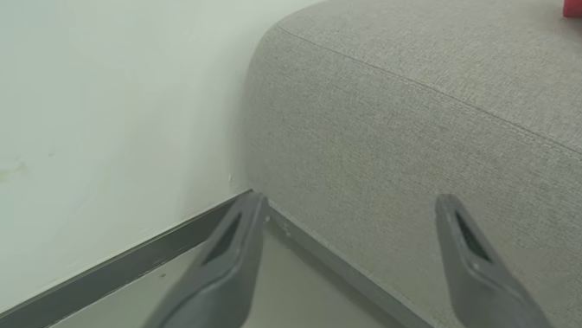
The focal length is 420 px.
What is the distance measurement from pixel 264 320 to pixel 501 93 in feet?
1.28

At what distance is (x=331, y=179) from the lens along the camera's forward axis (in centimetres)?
43.5

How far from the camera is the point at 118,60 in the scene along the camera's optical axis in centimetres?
46.8

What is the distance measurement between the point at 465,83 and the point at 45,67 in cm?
38.3

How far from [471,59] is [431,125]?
0.240 feet

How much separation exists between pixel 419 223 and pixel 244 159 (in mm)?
267

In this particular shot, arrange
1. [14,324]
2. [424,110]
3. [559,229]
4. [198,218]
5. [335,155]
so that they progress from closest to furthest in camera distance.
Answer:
1. [559,229]
2. [424,110]
3. [335,155]
4. [14,324]
5. [198,218]

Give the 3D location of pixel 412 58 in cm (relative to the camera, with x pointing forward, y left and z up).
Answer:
(37.3, -10.9, 9.4)

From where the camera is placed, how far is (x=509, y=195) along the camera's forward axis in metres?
0.30

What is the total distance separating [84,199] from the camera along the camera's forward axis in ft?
1.67

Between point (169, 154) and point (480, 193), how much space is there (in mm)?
388

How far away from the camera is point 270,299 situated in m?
0.56

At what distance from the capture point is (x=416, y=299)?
1.302 feet

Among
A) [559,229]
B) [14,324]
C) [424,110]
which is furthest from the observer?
[14,324]

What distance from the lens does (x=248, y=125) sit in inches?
20.60

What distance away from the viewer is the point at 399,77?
1.204ft

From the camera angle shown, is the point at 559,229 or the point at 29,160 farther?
the point at 29,160

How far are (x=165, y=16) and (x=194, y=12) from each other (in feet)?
0.11

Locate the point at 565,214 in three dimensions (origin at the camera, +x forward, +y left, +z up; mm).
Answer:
(271, -192, -35)

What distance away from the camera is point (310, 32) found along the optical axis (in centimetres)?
45.0

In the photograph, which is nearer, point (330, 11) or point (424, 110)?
point (424, 110)

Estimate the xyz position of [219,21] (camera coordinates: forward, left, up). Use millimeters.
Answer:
(522, 83, 168)

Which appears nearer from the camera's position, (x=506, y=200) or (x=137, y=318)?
(x=506, y=200)
